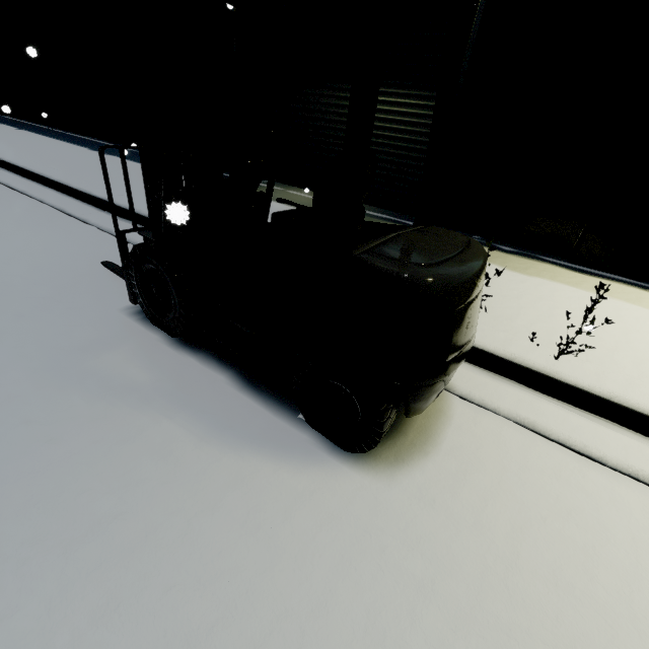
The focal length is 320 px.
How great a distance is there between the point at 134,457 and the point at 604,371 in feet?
10.5

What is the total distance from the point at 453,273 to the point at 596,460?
1.74 metres

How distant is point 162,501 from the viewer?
154 cm

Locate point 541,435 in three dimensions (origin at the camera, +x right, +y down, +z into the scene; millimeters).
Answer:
(1478, 758, 2215)

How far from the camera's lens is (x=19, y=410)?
1.86 metres

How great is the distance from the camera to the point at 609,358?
2.71 m

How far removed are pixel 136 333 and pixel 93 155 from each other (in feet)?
26.6

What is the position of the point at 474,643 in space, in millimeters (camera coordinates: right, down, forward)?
(572, 1219, 1240)

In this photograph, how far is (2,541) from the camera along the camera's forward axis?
1.33 m

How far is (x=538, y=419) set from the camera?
223cm

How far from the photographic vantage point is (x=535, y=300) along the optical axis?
3.56m

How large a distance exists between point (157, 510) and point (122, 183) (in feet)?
20.6

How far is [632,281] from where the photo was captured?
4.67m

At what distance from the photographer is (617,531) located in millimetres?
1692

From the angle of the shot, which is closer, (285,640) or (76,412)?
(285,640)

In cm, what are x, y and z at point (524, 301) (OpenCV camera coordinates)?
(217, -25, 351)

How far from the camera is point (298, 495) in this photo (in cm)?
164

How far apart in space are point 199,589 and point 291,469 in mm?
638

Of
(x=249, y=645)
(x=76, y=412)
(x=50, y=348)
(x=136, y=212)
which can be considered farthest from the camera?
(x=136, y=212)

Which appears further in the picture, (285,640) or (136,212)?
(136,212)

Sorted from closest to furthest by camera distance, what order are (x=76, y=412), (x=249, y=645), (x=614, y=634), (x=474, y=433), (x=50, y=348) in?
(x=249, y=645), (x=614, y=634), (x=76, y=412), (x=474, y=433), (x=50, y=348)

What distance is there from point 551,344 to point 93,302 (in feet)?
13.2

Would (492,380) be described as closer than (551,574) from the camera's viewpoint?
No
